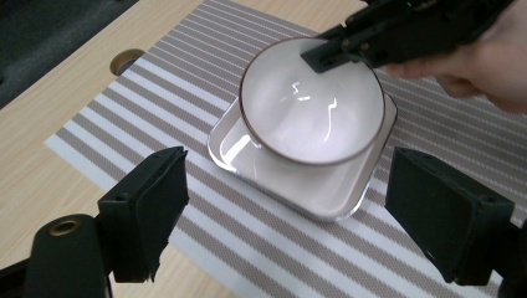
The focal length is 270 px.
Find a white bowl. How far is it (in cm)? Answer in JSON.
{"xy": [313, 113], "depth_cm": 24.6}
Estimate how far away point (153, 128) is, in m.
0.296
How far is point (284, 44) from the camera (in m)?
0.230
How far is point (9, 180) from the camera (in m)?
0.279
